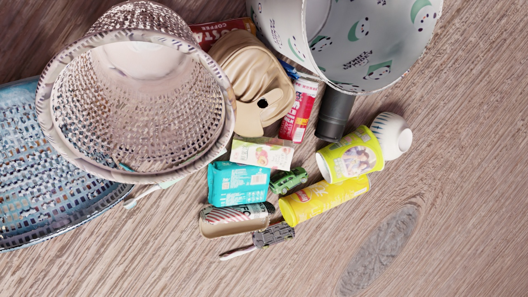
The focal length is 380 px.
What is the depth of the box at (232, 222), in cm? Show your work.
Opposite edges: (198, 220), (274, 213)
True span across the view ≈ 16.4 cm
Apparent span = √((274 - 198)² + (220 - 213)²) = 76 px
Depth = focal length × true span / apparent span = 380 × 16.4 / 76 = 82.0 cm
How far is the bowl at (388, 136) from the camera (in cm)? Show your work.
Opposite edges: (382, 112), (401, 154)
True span across the view ≈ 11.0 cm
Apparent span = √((401 - 382)² + (154 - 112)²) = 46 px
Depth = focal length × true span / apparent span = 380 × 11.0 / 46 = 90.9 cm
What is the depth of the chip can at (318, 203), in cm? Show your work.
Opposite edges: (282, 215), (368, 176)
True span across the view ≈ 22.0 cm
Apparent span = √((368 - 282)² + (215 - 176)²) = 94 px
Depth = focal length × true span / apparent span = 380 × 22.0 / 94 = 88.9 cm
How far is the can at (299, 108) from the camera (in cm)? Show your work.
Opposite edges: (307, 80), (289, 140)
True span across the view ≈ 12.9 cm
Apparent span = √((307 - 289)² + (140 - 80)²) = 63 px
Depth = focal length × true span / apparent span = 380 × 12.9 / 63 = 77.8 cm
